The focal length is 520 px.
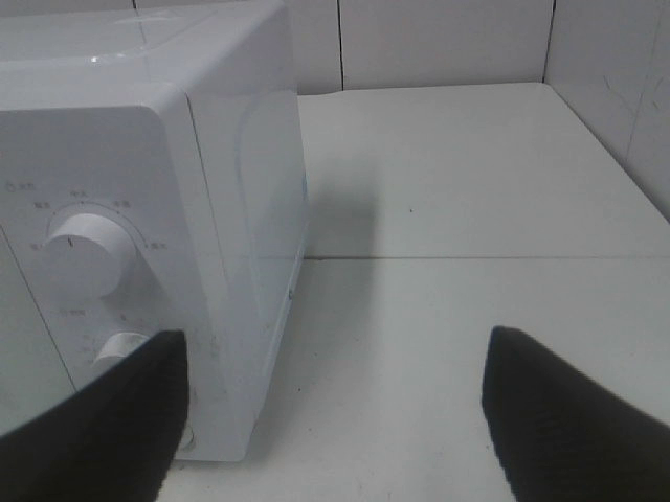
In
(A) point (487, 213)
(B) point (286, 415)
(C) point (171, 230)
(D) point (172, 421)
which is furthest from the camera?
(A) point (487, 213)

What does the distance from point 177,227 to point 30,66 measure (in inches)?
5.23

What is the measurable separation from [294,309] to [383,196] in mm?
236

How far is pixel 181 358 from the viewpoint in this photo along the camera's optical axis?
116mm

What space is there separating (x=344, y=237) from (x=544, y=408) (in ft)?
1.624

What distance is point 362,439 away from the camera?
364 millimetres

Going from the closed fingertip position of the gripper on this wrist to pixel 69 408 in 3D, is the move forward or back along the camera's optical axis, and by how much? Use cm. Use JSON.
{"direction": "back", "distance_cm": 3.7}

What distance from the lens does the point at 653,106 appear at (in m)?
0.605

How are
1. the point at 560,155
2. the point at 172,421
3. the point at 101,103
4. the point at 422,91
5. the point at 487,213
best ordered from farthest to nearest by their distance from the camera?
the point at 422,91 > the point at 560,155 > the point at 487,213 > the point at 101,103 > the point at 172,421

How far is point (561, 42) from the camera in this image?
0.887 meters

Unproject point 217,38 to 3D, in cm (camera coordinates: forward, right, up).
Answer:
(32.6, -7.3, 12.0)

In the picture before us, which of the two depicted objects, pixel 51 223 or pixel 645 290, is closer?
pixel 51 223

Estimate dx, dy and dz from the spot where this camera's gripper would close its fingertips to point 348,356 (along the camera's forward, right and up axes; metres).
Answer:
(0.311, 0.011, -0.072)

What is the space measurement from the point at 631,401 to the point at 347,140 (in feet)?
1.839

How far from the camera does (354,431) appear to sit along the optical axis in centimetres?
37.0

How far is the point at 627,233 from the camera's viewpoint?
0.563 m

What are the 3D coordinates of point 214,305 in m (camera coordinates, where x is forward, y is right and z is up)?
(0.275, -0.063, -0.039)

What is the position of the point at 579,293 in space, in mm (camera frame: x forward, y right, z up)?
(486, 225, -58)

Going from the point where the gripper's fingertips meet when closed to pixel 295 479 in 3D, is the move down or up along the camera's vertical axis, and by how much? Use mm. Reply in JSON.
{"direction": "down", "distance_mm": 130}

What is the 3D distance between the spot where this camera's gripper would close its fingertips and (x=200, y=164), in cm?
16.2

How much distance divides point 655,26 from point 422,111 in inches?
15.51

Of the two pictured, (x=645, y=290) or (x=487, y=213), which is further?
(x=487, y=213)

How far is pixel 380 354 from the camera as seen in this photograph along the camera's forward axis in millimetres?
432

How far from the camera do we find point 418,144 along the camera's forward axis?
2.642 ft

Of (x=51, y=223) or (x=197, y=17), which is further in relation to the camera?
(x=197, y=17)

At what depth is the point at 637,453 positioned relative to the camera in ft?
0.231

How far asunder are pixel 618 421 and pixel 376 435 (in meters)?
0.309
